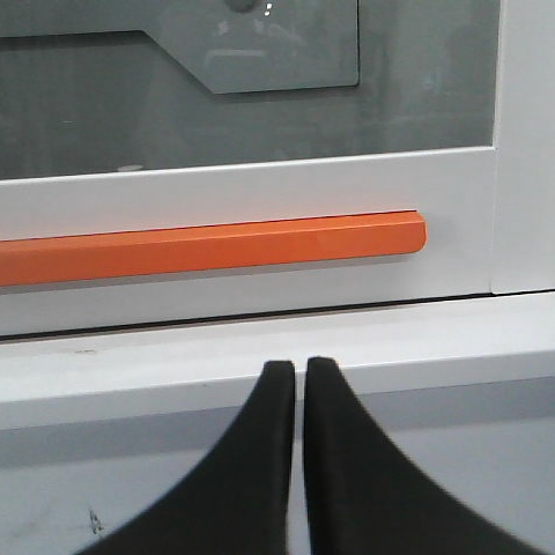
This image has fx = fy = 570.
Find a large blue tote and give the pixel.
Not in view.
Point to a white side post.
(530, 139)
Is there an orange bar in this image?
Yes.
